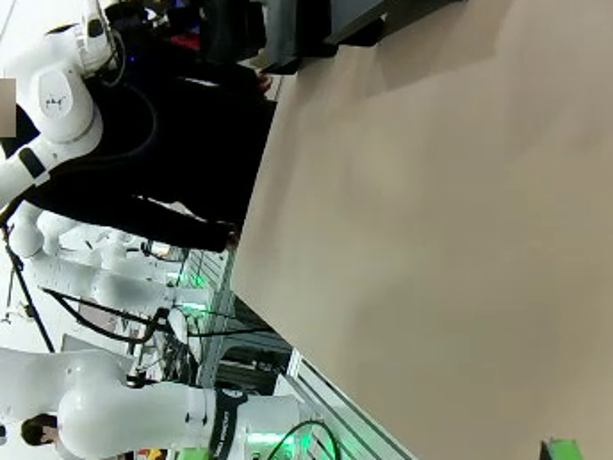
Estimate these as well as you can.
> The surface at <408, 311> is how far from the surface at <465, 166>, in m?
Straight line: 0.126 meters.
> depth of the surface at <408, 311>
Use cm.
Approximately 51.9 centimeters.
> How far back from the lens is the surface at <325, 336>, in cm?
The depth is 67.7 centimeters.
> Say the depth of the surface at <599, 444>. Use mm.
About 285 millimeters from the camera.
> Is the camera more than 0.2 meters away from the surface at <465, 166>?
yes
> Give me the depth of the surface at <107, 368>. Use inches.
About 38.1 inches from the camera.
